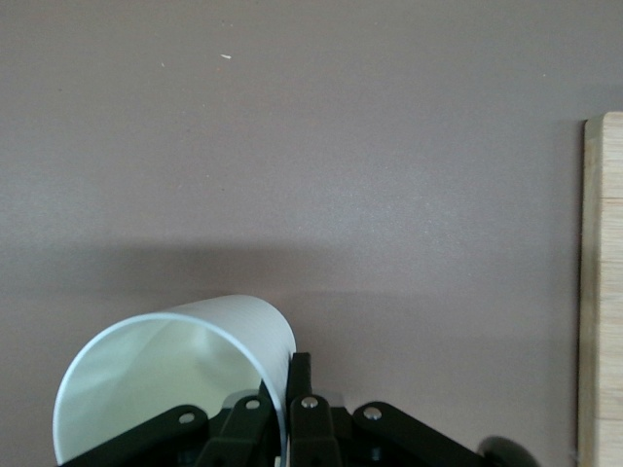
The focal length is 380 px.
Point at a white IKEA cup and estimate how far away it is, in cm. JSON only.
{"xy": [200, 352], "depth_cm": 20.3}
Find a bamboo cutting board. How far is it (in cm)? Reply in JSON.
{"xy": [600, 396], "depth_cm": 22.1}
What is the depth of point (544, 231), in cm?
23.3
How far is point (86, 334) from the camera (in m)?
0.227
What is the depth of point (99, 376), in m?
0.142
